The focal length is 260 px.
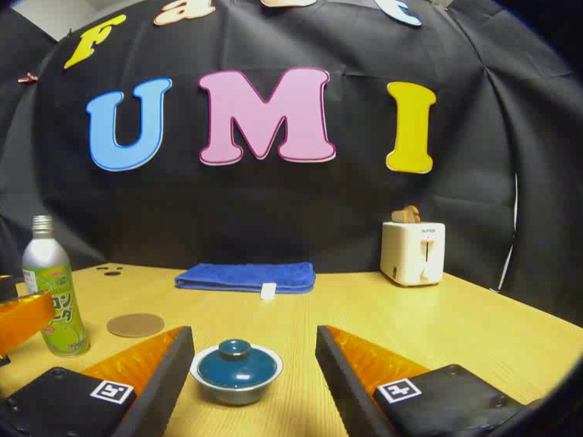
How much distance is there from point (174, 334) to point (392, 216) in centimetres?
71.7

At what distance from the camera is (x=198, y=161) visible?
2.244 ft

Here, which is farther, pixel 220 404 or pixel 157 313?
pixel 157 313

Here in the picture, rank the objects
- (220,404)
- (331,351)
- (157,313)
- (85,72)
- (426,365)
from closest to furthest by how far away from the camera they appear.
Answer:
(331,351) → (220,404) → (426,365) → (157,313) → (85,72)

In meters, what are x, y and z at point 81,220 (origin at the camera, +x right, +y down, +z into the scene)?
(-0.801, -0.001, 0.709)

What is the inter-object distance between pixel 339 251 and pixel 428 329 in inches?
17.65

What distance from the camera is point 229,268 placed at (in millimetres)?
718

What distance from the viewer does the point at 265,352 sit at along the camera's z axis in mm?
195

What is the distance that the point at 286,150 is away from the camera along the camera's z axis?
0.68 metres

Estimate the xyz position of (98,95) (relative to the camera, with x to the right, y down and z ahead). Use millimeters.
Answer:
(-681, -536, 600)

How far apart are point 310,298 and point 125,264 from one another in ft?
2.29

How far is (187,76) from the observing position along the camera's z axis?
0.62 m

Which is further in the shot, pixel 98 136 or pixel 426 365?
pixel 98 136

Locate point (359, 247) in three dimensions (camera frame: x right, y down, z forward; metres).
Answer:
(0.212, 0.102, 0.753)

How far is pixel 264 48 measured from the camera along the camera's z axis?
1.997ft

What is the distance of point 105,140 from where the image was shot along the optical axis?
64.2 centimetres

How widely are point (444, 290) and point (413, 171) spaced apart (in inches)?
15.42

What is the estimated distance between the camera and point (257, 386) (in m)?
0.15

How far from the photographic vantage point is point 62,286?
0.18 meters

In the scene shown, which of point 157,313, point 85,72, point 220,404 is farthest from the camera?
point 85,72

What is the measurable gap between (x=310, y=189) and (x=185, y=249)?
45.0cm

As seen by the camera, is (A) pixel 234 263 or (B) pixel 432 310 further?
(A) pixel 234 263

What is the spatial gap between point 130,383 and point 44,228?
0.25 m
